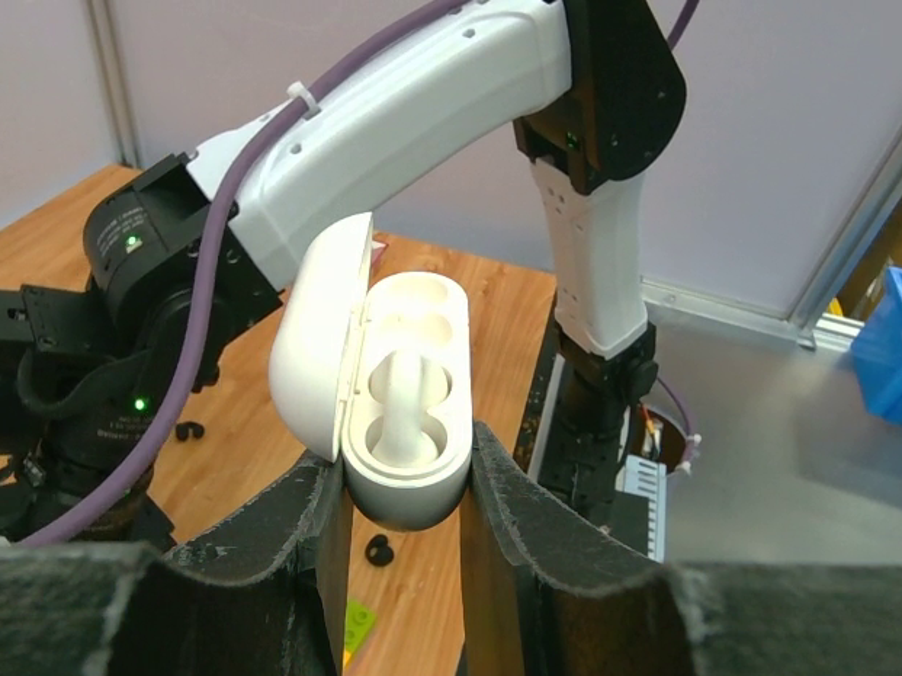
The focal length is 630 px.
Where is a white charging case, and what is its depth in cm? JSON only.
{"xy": [371, 364], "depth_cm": 12.0}
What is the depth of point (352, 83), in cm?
28.3
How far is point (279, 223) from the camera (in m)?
0.27
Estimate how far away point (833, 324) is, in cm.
82.4
